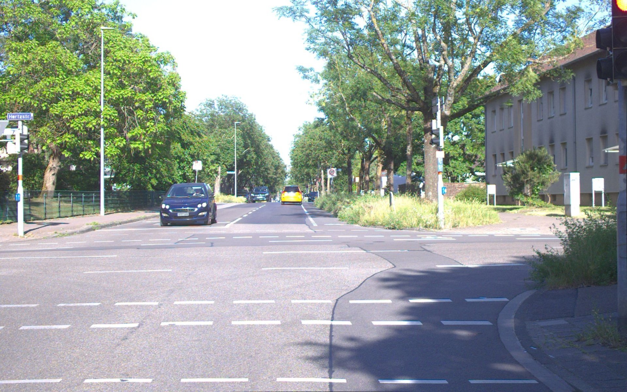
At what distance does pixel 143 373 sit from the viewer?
8575 millimetres

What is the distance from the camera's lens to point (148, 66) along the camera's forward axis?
5259 centimetres

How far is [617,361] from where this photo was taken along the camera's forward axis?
901 centimetres

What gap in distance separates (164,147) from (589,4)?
25.0m

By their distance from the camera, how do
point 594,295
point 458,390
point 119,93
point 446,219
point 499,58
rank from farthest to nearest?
point 119,93 > point 499,58 > point 446,219 > point 594,295 > point 458,390

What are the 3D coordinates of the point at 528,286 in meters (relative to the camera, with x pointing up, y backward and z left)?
(-1.27, -15.16, -2.94)

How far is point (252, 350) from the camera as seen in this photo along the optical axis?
9.94 meters

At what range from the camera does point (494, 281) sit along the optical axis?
52.2 ft

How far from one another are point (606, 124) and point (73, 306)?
42.2 metres

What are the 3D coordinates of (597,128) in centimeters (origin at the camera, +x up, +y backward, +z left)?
(299, -5312, -1357)

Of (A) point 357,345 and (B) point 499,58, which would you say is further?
(B) point 499,58

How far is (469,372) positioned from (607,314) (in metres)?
3.50

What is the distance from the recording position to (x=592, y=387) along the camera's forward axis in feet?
26.6

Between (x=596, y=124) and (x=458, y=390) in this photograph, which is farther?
(x=596, y=124)

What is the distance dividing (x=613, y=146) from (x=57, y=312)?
4230cm

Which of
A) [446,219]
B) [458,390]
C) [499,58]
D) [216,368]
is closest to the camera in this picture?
[458,390]

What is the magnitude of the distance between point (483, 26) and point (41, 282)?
21.5 m

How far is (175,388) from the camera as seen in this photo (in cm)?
798

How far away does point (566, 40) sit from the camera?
41.6 meters

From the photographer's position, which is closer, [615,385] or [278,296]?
[615,385]

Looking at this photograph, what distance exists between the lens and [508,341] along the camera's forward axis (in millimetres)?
10421

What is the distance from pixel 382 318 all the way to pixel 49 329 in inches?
137

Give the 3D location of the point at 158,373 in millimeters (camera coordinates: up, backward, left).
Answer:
(-1376, -8552, 1168)
